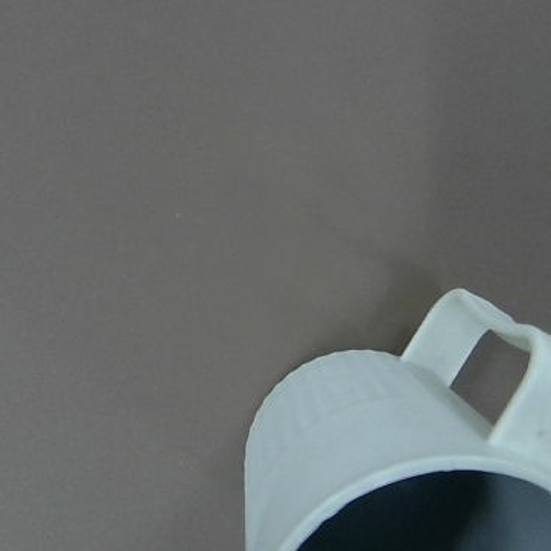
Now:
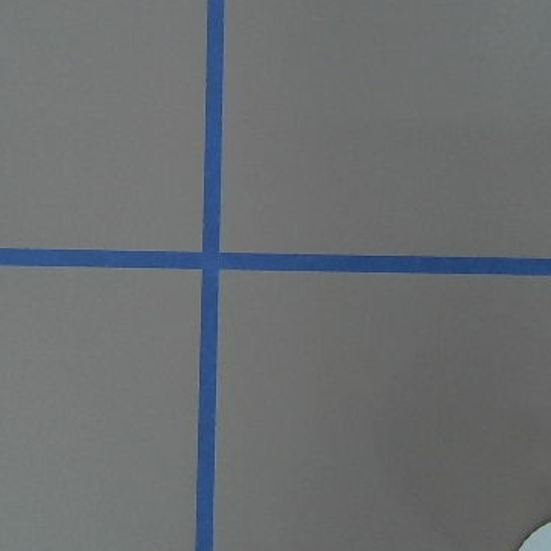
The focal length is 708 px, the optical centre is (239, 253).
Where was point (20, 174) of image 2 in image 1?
out of view
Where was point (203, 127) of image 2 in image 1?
out of view
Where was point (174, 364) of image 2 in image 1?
out of view
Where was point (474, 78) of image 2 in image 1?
out of view
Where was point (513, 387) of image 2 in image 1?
[229, 140]
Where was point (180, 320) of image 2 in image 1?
out of view
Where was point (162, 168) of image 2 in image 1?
out of view
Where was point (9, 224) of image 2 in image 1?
out of view
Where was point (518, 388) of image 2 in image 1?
[238, 142]
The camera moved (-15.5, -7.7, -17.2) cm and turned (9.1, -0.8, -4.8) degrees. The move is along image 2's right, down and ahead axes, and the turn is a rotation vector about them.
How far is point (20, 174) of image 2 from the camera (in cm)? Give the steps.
Same point in image 1: out of view, so can't triangulate
Estimated depth ≈ 40.8 cm
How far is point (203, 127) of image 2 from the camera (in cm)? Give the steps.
Same point in image 1: out of view, so can't triangulate
Estimated depth ≈ 40.9 cm
